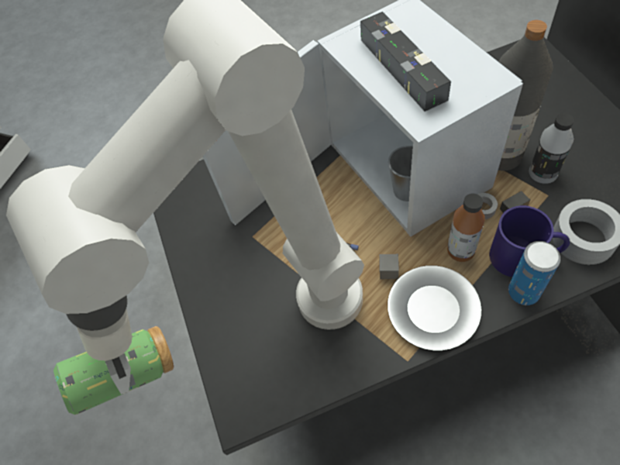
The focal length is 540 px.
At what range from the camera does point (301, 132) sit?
106.7 cm

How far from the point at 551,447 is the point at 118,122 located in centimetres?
190.2

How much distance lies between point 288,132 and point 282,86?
0.081 metres

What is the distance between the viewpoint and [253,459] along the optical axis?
1.456 m

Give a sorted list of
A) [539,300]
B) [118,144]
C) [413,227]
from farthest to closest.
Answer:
[413,227]
[539,300]
[118,144]

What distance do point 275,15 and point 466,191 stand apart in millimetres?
1747

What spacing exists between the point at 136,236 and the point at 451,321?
625 millimetres

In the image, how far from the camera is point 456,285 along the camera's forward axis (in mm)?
958

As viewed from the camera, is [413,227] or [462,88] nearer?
[462,88]

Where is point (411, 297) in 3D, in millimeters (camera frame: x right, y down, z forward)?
(180, 115, 964)

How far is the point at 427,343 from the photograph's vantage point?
0.906m

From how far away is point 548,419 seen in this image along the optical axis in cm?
142.4

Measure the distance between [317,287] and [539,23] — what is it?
0.543 metres

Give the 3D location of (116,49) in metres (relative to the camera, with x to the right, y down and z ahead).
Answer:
(-0.875, -0.830, 2.445)

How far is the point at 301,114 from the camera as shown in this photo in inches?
40.64

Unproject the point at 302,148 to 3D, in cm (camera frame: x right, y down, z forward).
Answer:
(-0.8, -9.2, 59.3)

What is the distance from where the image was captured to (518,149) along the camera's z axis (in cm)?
104.0

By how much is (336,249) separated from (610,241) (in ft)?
1.627

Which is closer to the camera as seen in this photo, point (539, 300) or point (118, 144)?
point (118, 144)

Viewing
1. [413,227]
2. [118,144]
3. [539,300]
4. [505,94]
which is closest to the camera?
[118,144]

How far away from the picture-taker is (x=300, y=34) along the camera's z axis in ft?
7.724

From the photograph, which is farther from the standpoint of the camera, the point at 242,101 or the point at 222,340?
the point at 222,340

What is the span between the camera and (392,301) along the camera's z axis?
0.952 m
